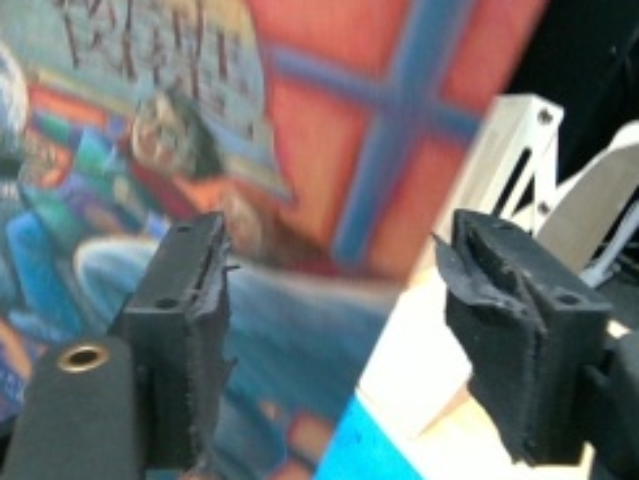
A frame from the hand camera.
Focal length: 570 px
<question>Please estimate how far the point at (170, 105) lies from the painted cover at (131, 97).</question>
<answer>0.4 inches</answer>
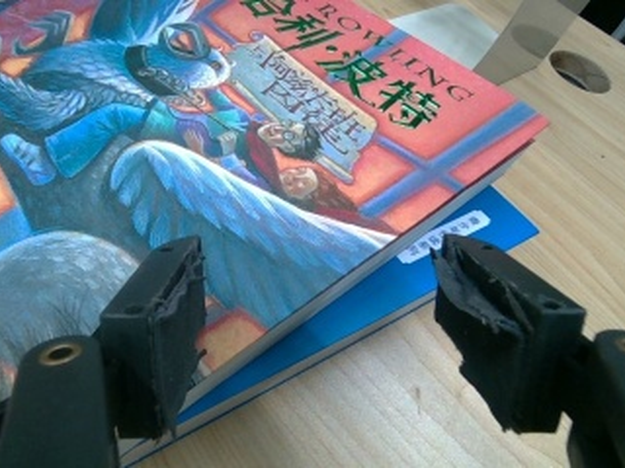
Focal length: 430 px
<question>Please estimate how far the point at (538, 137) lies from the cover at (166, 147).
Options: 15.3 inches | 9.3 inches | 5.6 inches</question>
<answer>9.3 inches</answer>
